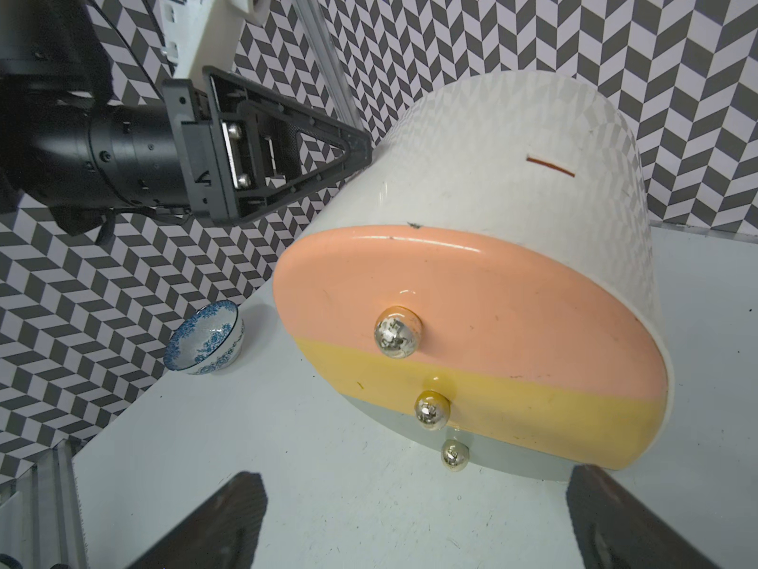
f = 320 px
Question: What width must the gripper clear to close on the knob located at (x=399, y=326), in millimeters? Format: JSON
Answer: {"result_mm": 20}

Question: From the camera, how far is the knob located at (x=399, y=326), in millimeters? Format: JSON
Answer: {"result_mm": 133}

